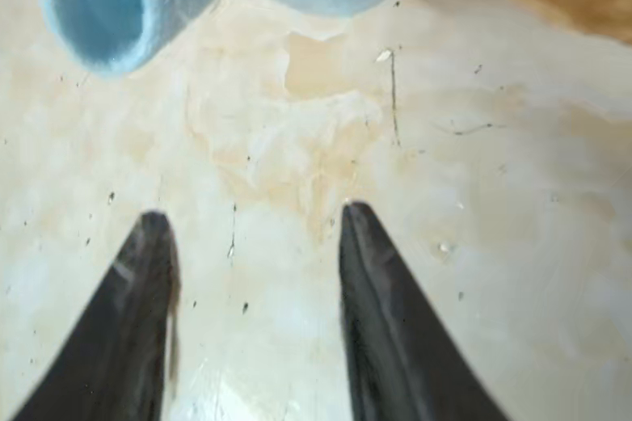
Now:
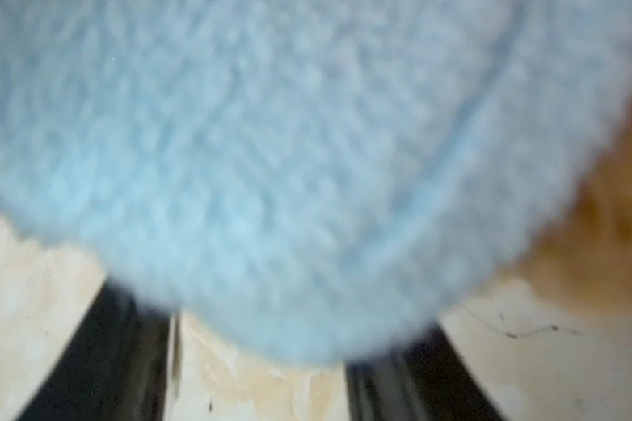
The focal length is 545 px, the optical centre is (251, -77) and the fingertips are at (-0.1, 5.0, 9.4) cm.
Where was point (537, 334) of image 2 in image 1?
[477, 130]
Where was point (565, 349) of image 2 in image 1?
[496, 137]
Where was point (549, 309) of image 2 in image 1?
[485, 113]
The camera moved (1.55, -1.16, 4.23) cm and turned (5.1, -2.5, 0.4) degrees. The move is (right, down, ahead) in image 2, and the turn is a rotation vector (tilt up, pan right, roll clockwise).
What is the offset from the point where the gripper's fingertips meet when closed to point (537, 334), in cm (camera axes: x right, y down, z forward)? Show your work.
In image 1: (477, 130)
Lens distortion: small
Corrected for the turn = (477, 130) rotated by (-5.1, 2.5, -0.4) degrees = (517, 191)
Shift in y = 191 − 334 = -143 px
Pixels from centre = 191 − (-77) = 268 px
Depth = (focal length × move down − pixels from centre × move ahead) ÷ shift = (545 × (-1.16) − 268 × 4.23) ÷ (-143) = (-632.2 − 1133.64) ÷ (-143) = -1765.84 ÷ (-143) = 12.3 cm
Right of the camera ≈ 6.5 cm
Down from the camera ≈ 8.7 cm
Offset = (right, down, depth) − fingertips = (6.5, 8.7, 12.3) − (-0.1, 5.0, 9.4) = (6.6, 3.7, 2.9) cm
Would closing now pinch that exact spot? no
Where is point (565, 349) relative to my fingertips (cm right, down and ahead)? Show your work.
In image 1: (496, 137)
Lens distortion: small
Corrected for the turn = (496, 137) rotated by (-5.1, 2.5, -0.4) degrees = (538, 199)
Shift in y = 199 − 349 = -150 px
Pixels from centre = 199 − (-77) = 276 px
Depth = (focal length × move down − pixels from centre × move ahead) ÷ shift = (545 × (-1.16) − 276 × 4.23) ÷ (-150) = (-632.2 − 1167.48) ÷ (-150) = -1799.68 ÷ (-150) = 12.0 cm
Right of the camera ≈ 6.9 cm
Down from the camera ≈ 8.8 cm
Offset = (right, down, depth) − fingertips = (6.9, 8.8, 12.0) − (-0.1, 5.0, 9.4) = (7.0, 3.8, 2.6) cm
Would closing now pinch that exact spot? no
